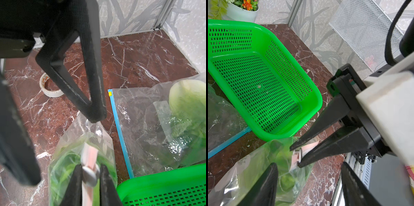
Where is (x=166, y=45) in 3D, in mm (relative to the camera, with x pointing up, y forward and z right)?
(234, 543, 270)

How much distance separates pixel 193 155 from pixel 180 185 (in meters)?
0.077

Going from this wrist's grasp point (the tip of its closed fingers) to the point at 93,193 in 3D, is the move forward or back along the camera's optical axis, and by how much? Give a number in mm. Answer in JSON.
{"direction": "back", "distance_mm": 20}

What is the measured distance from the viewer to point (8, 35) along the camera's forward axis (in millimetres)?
72

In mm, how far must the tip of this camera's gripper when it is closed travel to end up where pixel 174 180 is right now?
195

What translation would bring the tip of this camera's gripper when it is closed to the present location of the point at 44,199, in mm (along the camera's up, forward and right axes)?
(-154, 154, -124)

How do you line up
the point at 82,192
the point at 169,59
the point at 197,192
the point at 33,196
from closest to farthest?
the point at 82,192 < the point at 33,196 < the point at 197,192 < the point at 169,59

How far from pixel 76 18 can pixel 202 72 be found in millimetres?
591

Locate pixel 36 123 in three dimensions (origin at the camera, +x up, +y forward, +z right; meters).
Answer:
(-0.056, 0.318, -0.197)

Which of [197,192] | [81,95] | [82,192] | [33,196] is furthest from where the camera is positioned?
[197,192]

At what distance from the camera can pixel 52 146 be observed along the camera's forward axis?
0.299 metres

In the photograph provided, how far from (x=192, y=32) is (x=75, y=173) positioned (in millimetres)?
656

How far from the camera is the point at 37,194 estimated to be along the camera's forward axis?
25.0 cm

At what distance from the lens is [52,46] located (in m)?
0.092

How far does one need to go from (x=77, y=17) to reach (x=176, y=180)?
0.887ft

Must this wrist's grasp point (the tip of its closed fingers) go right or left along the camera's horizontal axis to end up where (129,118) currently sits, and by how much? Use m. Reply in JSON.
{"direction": "right", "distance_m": 0.087}

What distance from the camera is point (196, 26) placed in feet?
1.632

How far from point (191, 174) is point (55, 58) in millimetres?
281

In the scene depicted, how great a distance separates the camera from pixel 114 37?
531 millimetres

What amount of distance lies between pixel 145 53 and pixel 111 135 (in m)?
0.357

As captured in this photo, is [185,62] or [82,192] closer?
[82,192]

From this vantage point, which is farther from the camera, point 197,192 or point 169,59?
point 169,59

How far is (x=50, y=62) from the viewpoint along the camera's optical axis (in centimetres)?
9.8

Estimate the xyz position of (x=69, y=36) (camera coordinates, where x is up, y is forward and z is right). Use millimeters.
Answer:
(45, 83, -25)

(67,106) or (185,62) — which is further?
(185,62)

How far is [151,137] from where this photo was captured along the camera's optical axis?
0.347m

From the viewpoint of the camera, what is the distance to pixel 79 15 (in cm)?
7.4
